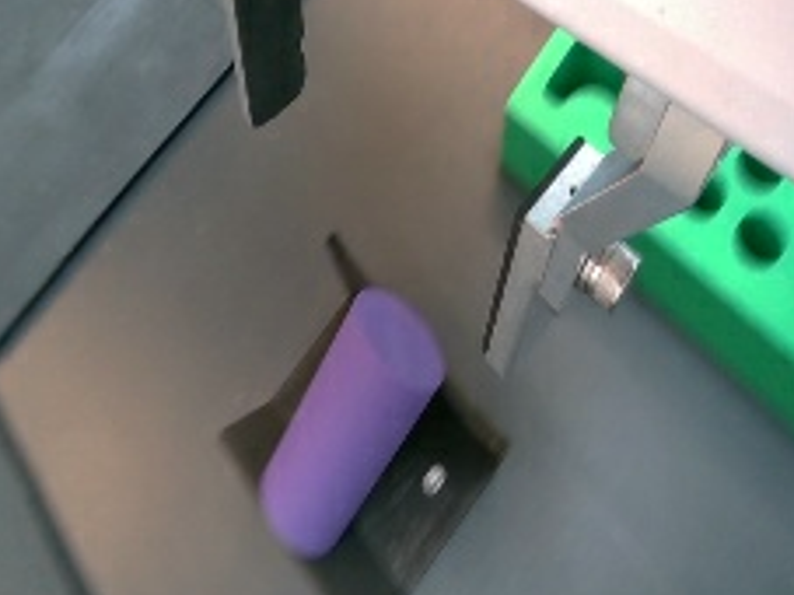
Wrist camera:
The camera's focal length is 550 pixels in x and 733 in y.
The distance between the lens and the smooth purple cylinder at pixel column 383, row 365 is 23.6 centimeters.
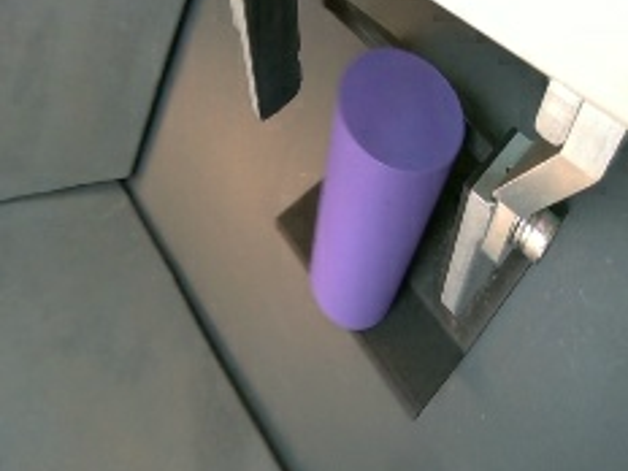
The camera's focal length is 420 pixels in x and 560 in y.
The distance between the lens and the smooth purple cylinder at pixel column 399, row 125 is 15.6 centimeters.
